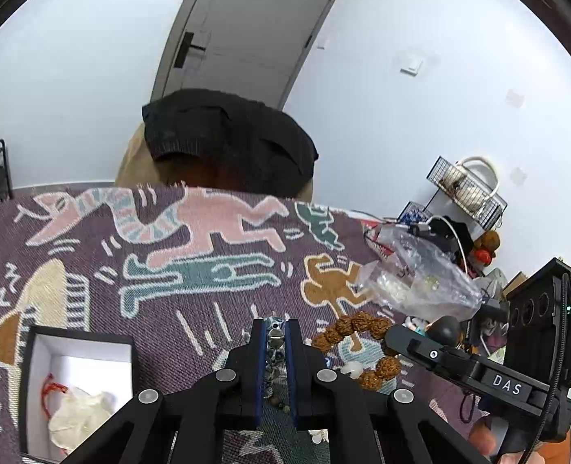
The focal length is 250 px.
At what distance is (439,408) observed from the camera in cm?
27.2

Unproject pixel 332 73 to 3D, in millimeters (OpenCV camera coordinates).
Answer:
(287, -951, 1257)

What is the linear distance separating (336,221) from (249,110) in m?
0.38

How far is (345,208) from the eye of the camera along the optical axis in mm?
1223

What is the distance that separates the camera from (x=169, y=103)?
1.687 ft

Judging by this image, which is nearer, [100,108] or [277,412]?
[277,412]

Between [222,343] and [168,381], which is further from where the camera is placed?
[222,343]

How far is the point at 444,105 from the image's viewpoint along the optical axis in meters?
0.77

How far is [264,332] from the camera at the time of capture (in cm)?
10.5

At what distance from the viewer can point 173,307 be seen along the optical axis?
10.33 inches

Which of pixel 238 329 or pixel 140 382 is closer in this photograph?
pixel 140 382

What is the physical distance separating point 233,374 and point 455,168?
2.848 feet

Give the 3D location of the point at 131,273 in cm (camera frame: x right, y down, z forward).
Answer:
(-19.4, 4.8, 27.1)

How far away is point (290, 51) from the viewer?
1381 mm

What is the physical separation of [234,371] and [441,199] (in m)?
0.97

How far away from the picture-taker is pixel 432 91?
79.9 centimetres

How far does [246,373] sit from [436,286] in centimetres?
47.8

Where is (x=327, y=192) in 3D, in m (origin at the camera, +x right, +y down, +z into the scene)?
(0.223, -0.216, 1.325)

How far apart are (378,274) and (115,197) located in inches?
18.75

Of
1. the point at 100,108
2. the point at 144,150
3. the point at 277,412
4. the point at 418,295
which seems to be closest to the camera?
the point at 277,412

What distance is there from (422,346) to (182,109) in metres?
0.63

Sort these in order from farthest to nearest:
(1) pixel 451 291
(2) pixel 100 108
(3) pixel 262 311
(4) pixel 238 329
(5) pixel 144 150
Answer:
(2) pixel 100 108, (5) pixel 144 150, (1) pixel 451 291, (3) pixel 262 311, (4) pixel 238 329

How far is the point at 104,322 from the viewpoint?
20.7 centimetres
